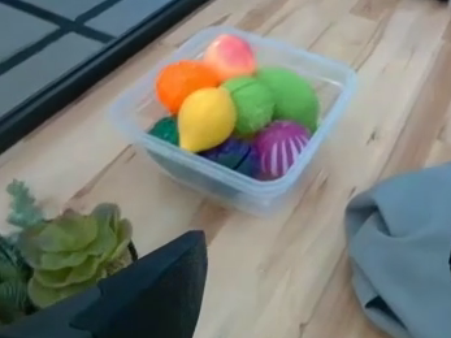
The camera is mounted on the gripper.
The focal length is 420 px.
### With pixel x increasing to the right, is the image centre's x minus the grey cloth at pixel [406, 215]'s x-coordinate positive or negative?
negative

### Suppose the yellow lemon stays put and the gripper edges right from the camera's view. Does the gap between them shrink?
no

